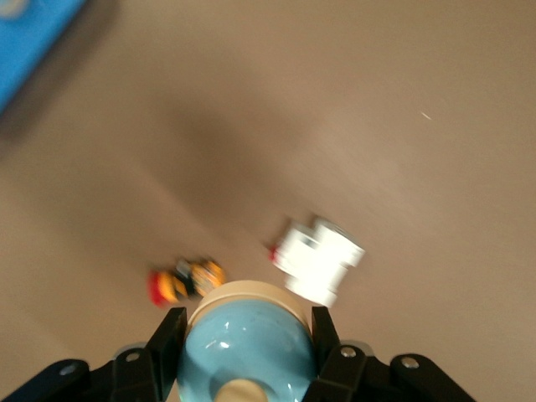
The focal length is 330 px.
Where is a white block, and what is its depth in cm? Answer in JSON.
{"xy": [317, 262], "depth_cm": 32.5}
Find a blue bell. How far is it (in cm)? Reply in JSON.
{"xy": [243, 351], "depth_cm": 12.2}
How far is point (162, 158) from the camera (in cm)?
35.0
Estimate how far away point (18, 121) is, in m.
0.354
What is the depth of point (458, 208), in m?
0.337
